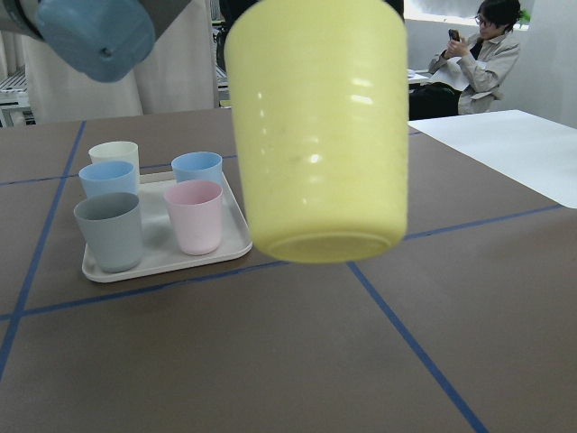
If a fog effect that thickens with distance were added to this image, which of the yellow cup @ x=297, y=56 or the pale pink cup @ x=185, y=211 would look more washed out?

the pale pink cup

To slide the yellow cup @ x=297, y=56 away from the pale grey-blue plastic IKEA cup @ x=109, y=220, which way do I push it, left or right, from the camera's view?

right

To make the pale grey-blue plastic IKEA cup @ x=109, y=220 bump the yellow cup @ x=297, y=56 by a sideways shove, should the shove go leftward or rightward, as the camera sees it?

rightward

